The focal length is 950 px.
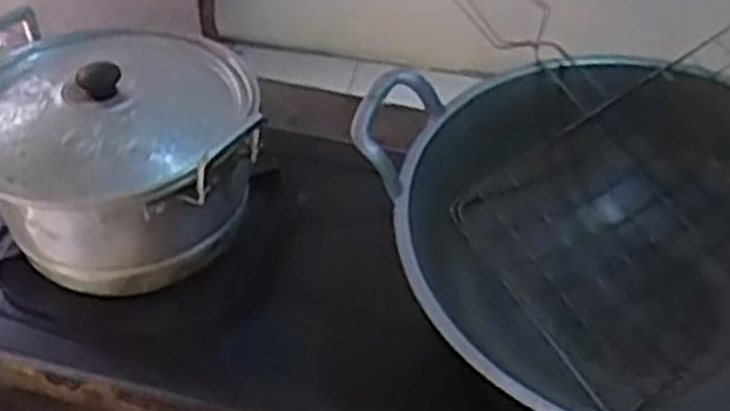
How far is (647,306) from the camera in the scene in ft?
2.358

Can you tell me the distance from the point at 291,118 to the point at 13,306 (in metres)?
0.507

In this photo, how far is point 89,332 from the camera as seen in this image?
0.799 meters

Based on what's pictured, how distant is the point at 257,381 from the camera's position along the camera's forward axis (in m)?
0.799

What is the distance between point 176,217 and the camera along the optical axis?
719 mm

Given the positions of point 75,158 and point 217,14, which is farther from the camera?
point 217,14

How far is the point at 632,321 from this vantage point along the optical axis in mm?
723

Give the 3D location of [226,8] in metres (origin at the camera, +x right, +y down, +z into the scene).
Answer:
(-0.302, -0.430, 2.079)

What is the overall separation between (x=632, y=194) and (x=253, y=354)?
13.21 inches

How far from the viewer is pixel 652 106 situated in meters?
0.783

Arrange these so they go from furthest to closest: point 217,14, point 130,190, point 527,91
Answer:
point 217,14, point 527,91, point 130,190

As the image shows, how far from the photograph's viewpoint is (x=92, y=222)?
699 millimetres

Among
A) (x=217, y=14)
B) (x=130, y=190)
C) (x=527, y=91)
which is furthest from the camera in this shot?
(x=217, y=14)

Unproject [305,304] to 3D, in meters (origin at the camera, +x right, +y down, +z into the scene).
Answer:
(-0.049, 0.080, 0.780)

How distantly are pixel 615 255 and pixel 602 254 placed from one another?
1.1 cm

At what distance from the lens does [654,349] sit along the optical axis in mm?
724

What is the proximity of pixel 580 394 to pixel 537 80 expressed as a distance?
27.1 cm

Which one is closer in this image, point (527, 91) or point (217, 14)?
point (527, 91)

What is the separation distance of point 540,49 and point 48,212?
1.370 feet

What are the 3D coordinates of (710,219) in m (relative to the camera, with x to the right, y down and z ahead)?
(0.270, 0.011, 0.732)

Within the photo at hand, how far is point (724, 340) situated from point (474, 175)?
0.228 metres

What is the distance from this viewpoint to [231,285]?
771 mm

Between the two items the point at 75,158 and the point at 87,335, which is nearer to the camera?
the point at 75,158
